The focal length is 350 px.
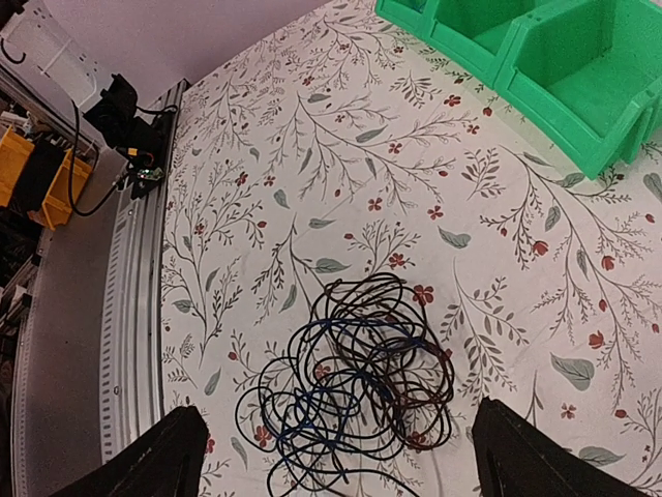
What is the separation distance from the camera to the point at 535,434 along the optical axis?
68 mm

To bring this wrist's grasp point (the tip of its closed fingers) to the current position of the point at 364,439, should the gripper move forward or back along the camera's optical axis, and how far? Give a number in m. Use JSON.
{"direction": "forward", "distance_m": 0.127}

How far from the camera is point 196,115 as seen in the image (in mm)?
541

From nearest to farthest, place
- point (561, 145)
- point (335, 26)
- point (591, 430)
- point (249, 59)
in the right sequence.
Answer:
point (591, 430), point (561, 145), point (335, 26), point (249, 59)

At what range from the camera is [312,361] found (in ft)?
0.87

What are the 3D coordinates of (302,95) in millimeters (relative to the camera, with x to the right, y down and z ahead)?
(-38, -193, 424)

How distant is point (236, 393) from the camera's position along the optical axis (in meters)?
0.28

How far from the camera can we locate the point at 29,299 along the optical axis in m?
0.59

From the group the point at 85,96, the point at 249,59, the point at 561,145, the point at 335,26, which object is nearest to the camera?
the point at 561,145

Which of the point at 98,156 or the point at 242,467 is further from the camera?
the point at 98,156

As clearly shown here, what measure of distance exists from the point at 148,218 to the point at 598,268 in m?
0.53

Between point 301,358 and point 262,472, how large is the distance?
102mm

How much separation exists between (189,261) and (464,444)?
329mm

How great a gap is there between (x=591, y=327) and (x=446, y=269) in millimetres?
114

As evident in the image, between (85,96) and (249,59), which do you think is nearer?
(85,96)

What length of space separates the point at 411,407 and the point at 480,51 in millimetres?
300

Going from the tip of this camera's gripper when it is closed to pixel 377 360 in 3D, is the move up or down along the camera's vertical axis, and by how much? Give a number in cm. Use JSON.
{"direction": "down", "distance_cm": 2.9}

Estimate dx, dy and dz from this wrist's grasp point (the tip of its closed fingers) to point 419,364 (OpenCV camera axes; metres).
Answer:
(0.058, 0.029, 0.135)

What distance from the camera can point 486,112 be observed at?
29.3 centimetres

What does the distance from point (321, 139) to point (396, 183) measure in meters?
0.11

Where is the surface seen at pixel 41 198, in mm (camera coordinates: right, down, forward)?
(-629, -104, 580)

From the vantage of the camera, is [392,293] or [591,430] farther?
[392,293]

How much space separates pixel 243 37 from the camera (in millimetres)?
616

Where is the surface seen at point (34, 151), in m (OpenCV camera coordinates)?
(-0.630, -0.200, 0.543)

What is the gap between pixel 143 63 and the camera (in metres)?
0.61

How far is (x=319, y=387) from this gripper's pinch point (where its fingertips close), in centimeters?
16.3

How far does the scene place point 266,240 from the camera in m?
0.34
